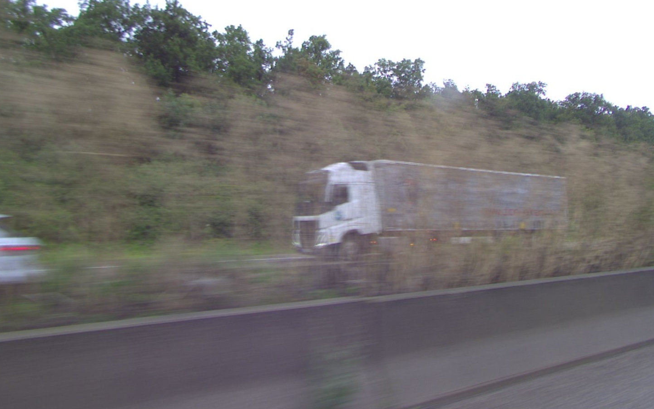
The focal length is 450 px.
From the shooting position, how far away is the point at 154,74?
9.40 ft

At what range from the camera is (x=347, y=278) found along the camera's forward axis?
4.09 m

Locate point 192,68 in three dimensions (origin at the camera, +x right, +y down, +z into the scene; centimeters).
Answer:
(-94, -91, 308)

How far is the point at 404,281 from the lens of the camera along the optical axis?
14.4 ft

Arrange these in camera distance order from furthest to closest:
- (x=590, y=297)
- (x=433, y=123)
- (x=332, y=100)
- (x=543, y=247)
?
1. (x=543, y=247)
2. (x=590, y=297)
3. (x=433, y=123)
4. (x=332, y=100)

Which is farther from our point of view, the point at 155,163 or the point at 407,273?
the point at 407,273

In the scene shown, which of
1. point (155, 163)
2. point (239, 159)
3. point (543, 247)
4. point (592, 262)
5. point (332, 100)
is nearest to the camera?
point (155, 163)

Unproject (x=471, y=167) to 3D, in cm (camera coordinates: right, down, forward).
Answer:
(166, -41, 524)

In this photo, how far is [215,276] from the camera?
3.37 meters

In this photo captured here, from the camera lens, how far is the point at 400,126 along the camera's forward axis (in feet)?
15.8

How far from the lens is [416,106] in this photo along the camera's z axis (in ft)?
15.8

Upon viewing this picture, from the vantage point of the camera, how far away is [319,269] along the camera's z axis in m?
4.37

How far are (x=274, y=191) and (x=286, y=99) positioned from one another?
2.82 feet

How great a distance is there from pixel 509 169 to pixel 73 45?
4.50 m

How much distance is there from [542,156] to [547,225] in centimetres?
86

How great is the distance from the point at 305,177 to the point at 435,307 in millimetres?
1563

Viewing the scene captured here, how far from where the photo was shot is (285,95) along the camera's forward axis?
430cm

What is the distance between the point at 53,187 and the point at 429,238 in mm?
3549

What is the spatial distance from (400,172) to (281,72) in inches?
62.5

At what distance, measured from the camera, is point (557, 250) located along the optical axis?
6.15 meters

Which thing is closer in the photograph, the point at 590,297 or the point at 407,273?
the point at 407,273

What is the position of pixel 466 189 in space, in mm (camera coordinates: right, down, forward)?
(1598, -166, 5230)
